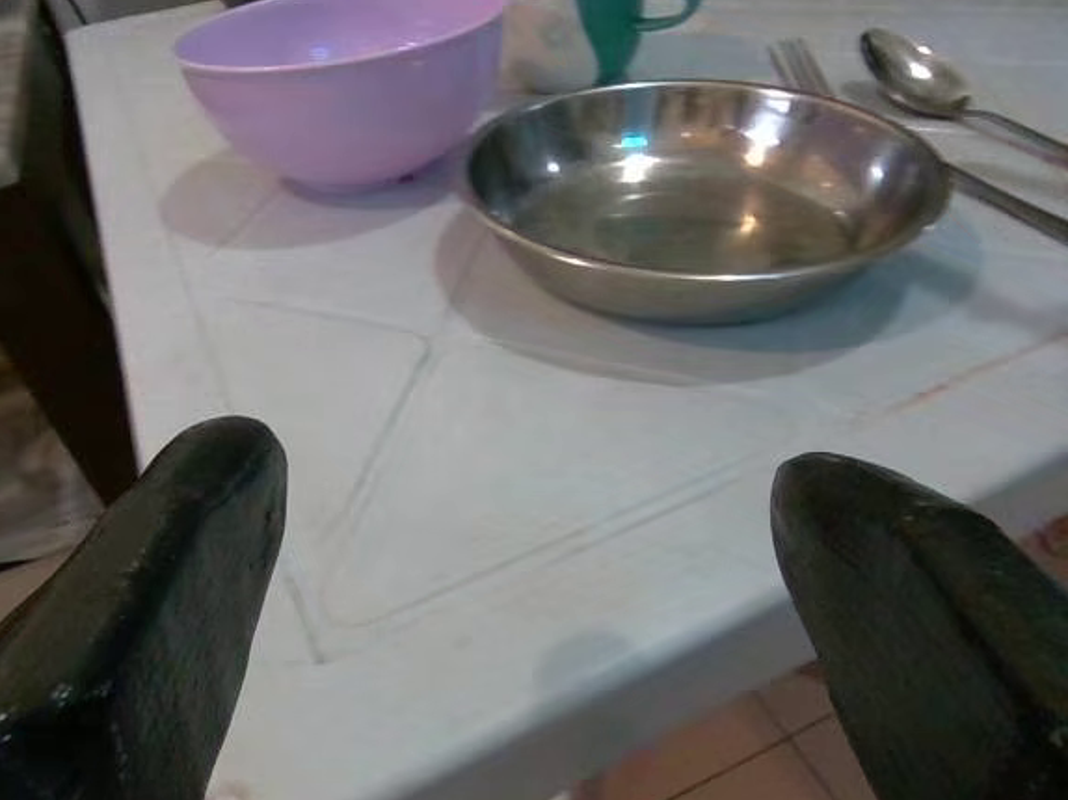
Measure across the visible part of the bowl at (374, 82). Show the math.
True size ≈ 12.1 cm
Endpoints: (199, 102), (497, 69)
Size in the image = √((497 - 199)² + (102 - 69)²) = 300 px
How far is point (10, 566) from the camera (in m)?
0.866
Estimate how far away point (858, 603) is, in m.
0.080
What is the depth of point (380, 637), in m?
0.166
